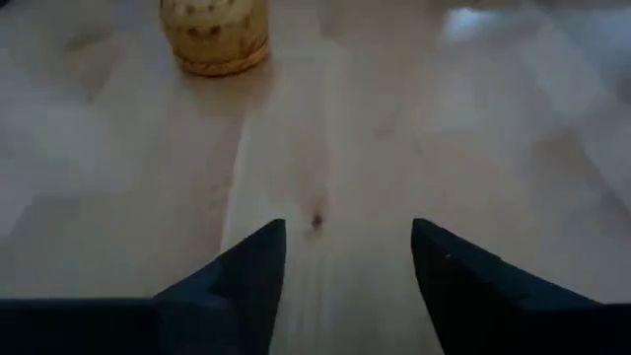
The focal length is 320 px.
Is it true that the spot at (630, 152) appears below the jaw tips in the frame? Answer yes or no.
no
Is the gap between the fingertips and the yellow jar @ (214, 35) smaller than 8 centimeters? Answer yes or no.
no
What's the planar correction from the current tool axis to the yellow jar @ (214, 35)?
left: 7.0 centimeters / up: 6.8 centimeters
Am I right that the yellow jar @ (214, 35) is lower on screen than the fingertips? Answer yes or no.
no
